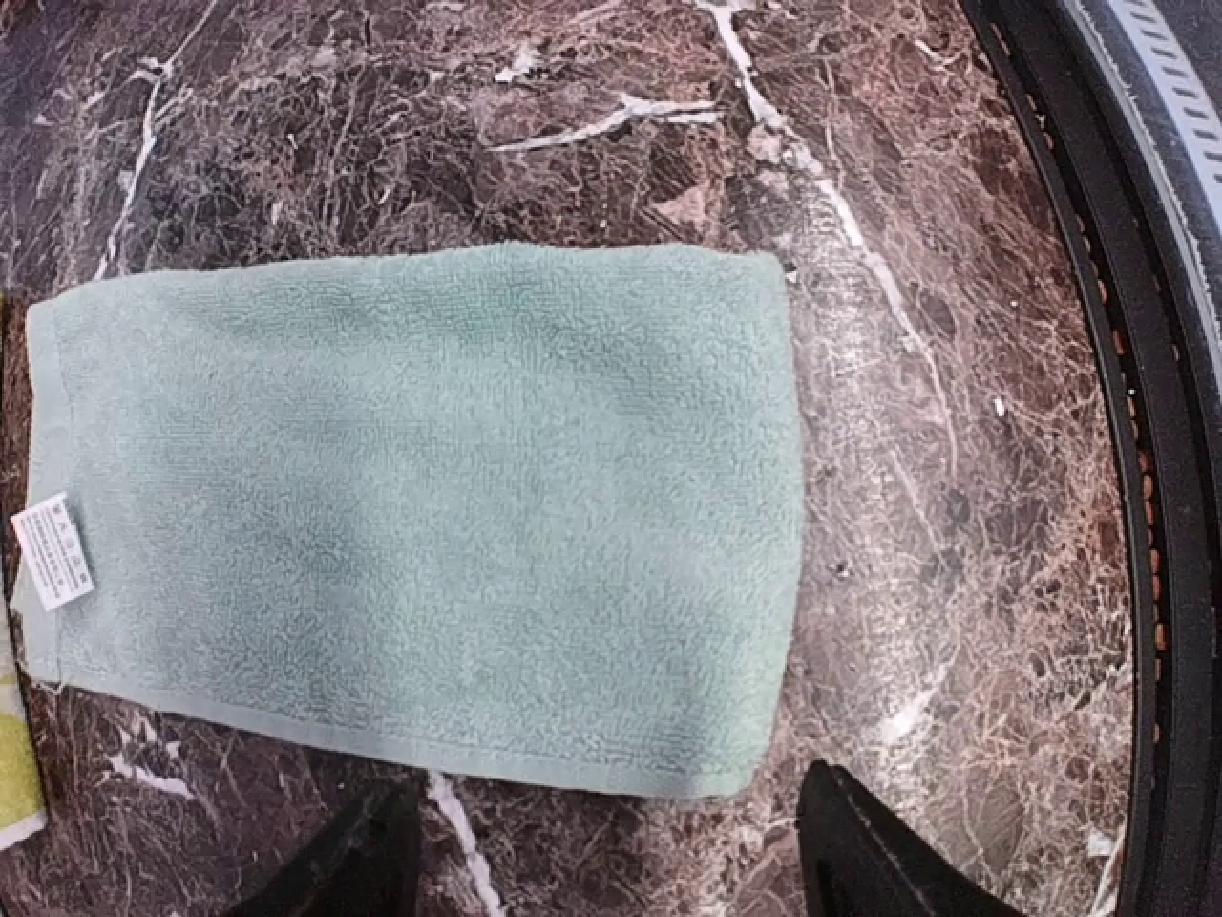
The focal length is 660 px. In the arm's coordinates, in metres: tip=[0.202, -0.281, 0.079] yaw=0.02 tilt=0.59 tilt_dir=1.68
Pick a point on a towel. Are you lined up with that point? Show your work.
Towel: at (447, 511)
Spot straight below the gripper: (621, 738)
Gap right in the image ≈ -0.040 m
Gap up in the image ≈ 0.053 m
Image right, in the arm's axes = (cos(yaw), sin(yaw)) = (cos(0.02), sin(0.02)) = (1.000, 0.020)
Image up, in the arm's axes = (-sin(yaw), cos(yaw)) = (-0.020, 1.000)
Move = gap right × image right + gap up × image up = -0.040 × (1.000, 0.020) + 0.053 × (-0.020, 1.000) = (-0.041, 0.052) m
Target = tip + move = (0.202, -0.281) + (-0.041, 0.052) = (0.161, -0.229) m
Length of the move = √((-0.041)² + 0.052²) = 0.066 m
Lined up (within 0.02 m)? 0.066 ≥ 0.02, so no
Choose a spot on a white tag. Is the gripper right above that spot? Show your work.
White tag: at (52, 553)
Spot straight below the gripper: (621, 738)
Gap right in the image ≈ -0.161 m
Gap up in the image ≈ 0.038 m
Image right, in the arm's axes = (cos(yaw), sin(yaw)) = (cos(0.02), sin(0.02)) = (1.000, 0.020)
Image up, in the arm's axes = (-sin(yaw), cos(yaw)) = (-0.020, 1.000)
Move = gap right × image right + gap up × image up = -0.161 × (1.000, 0.020) + 0.038 × (-0.020, 1.000) = (-0.162, 0.035) m
Target = tip + move = (0.202, -0.281) + (-0.162, 0.035) = (0.040, -0.246) m
Length of the move = √((-0.162)² + 0.035²) = 0.166 m
Lined up (within 0.02 m)? 0.166 ≥ 0.02, so no
